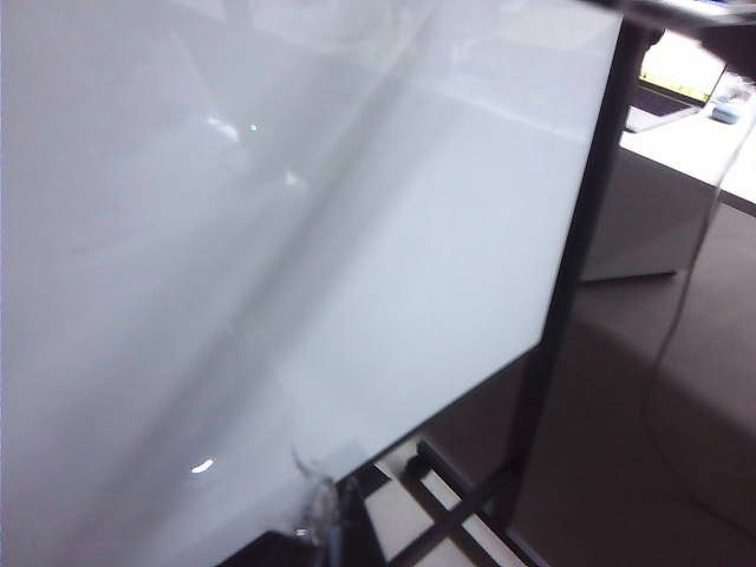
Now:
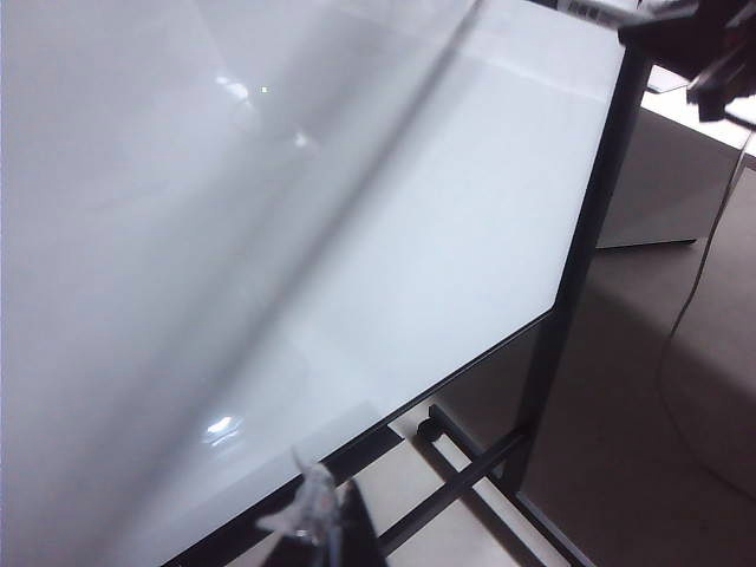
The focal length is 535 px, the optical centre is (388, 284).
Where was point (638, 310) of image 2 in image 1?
[623, 342]
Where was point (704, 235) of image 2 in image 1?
[685, 268]
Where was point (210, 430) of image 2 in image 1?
[194, 472]
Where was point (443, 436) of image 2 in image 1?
[432, 473]
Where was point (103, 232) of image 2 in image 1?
[90, 272]
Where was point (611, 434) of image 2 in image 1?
[600, 468]
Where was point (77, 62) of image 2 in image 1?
[69, 105]
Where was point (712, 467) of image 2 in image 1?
[702, 500]
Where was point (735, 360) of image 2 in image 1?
[720, 392]
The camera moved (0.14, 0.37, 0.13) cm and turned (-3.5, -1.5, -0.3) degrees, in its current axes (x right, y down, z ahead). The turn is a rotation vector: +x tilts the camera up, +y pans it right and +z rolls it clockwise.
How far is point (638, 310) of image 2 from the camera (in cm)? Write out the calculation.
Match in image 1: (623, 342)
Lens distortion: small
Without the rotation = (623, 342) rotated by (3.5, 1.5, 0.3) degrees = (638, 311)
Disparity in y = 311 - 310 = 1 px, too small to triangulate
Depth by eye ≈ 173.8 cm
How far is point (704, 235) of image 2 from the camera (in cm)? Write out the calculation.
Match in image 1: (685, 268)
Lens distortion: small
Without the rotation = (685, 268) rotated by (3.5, 1.5, 0.3) degrees = (705, 236)
Disparity in x = 705 - 704 = 1 px, too small to triangulate
Depth by eye ≈ 193.0 cm
